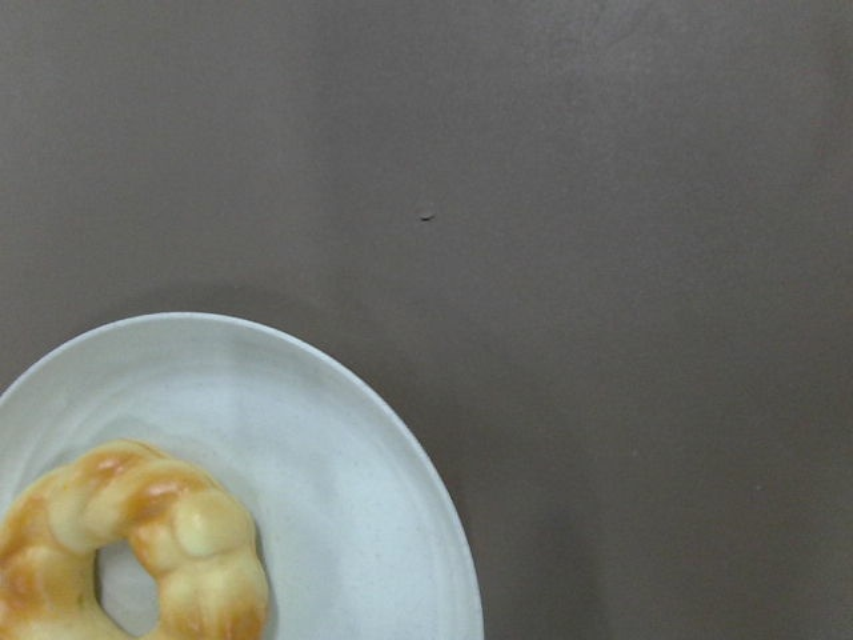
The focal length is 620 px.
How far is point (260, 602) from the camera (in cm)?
20.9
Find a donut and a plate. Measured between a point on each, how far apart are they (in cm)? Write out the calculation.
Donut: at (188, 532), depth ≈ 20.2 cm
Plate: at (365, 550), depth ≈ 21.6 cm
Offset in the image plane ≈ 5.8 cm
Depth offset = 21.6 - 20.2 = 1.4 cm
Straight-line distance = √(offset in the image plane² + depth offset²) = √(5.8² + 1.4²) = 6.0 cm
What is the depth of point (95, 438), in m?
0.24
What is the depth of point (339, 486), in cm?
21.8
